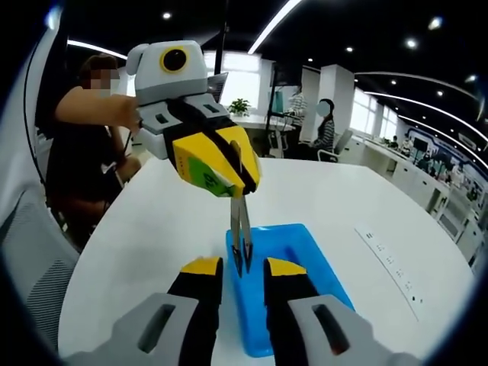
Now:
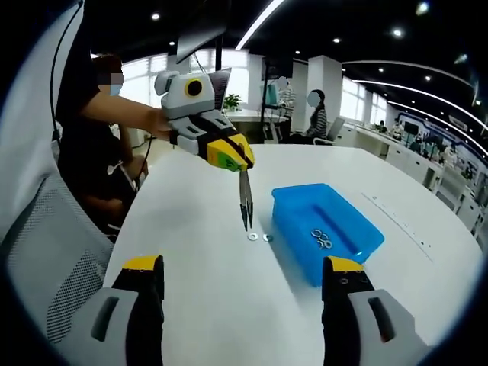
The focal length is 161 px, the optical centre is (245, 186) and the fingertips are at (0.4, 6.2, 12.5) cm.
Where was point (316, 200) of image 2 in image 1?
[290, 242]
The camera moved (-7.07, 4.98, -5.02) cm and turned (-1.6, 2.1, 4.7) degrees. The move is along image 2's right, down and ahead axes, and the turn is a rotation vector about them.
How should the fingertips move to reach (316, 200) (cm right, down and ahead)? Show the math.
In image 1: (290, 242)
Lens distortion: too large to triangulate
Depth by eye ≈ 29.8 cm
Right of the camera ≈ 14.3 cm
Down from the camera ≈ 2.8 cm
From the fingertips = (right, down, depth) - fingertips = (14.3, 2.8, 29.8) - (0.4, 6.2, 12.5) = (13.9, -3.4, 17.3) cm
Would the fingertips close on that exact spot? no
